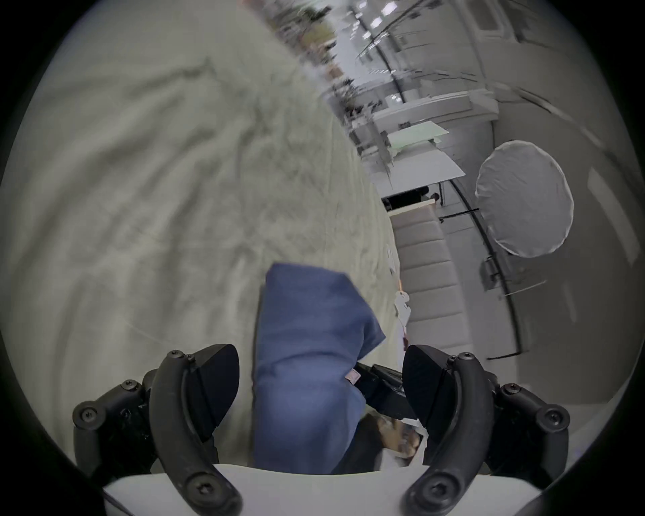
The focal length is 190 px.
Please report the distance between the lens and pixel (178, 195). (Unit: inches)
About 3.7 in
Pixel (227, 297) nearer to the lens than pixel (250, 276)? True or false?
True
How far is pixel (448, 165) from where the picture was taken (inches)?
About 100.3 in
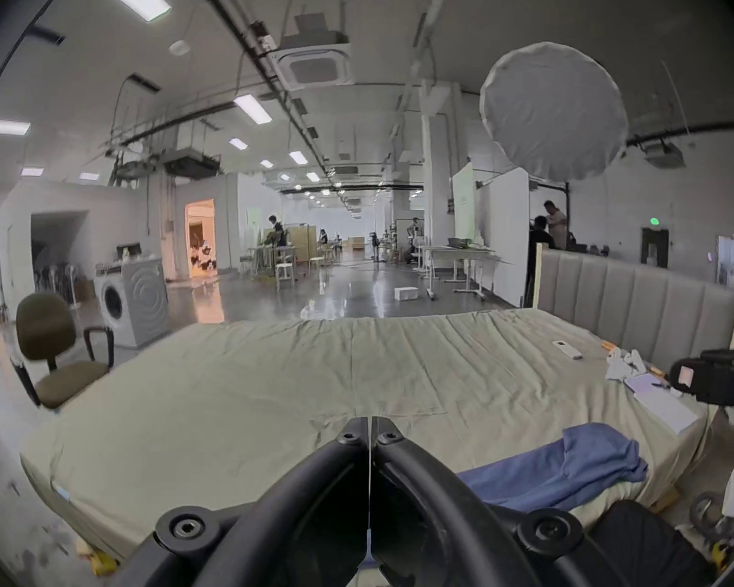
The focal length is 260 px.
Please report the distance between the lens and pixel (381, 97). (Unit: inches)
About 238.8 in
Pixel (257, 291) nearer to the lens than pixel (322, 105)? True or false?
True
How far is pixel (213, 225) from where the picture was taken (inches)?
About 260.0 in
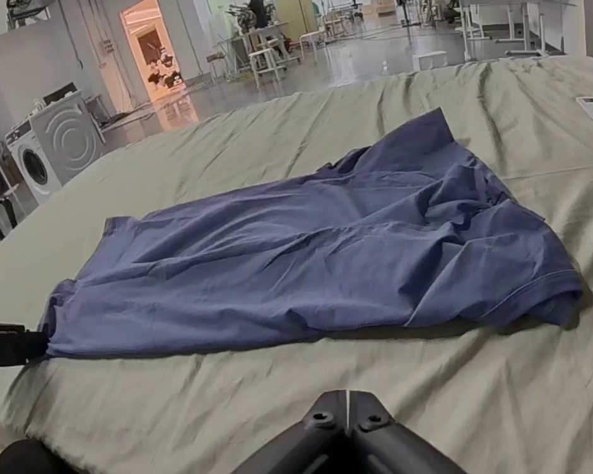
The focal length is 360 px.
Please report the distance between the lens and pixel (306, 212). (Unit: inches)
About 18.1 in
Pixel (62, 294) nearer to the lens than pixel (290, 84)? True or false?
True
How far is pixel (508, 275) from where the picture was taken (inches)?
About 9.8 in
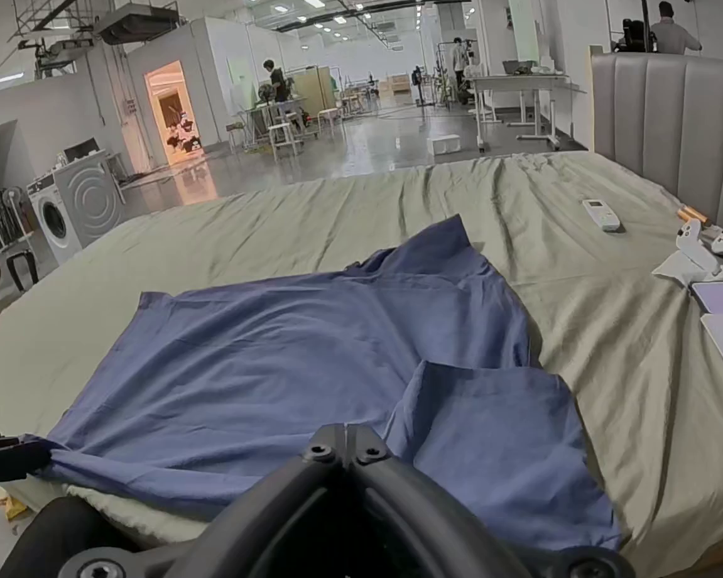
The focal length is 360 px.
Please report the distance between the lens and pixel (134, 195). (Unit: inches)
About 199.5 in
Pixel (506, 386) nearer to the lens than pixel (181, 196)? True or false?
True
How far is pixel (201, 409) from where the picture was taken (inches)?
About 14.7 in
